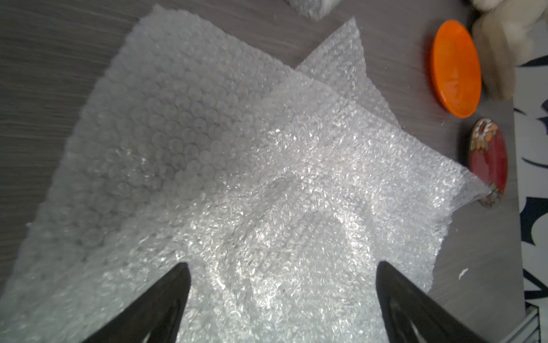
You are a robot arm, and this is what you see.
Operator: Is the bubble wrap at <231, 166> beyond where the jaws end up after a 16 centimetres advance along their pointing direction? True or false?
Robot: False.
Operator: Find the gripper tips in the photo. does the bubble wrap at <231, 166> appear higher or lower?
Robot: The bubble wrap at <231, 166> is higher in the photo.
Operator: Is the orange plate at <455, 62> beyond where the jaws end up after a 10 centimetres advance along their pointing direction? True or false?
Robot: True.
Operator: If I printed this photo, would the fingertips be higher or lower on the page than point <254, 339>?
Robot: The fingertips are higher in the photo.
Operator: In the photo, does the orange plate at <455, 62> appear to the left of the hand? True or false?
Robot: False.
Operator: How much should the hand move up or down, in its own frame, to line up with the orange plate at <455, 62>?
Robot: The gripper should go 9.1 centimetres up.
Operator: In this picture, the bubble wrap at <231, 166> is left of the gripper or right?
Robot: I'd say left.
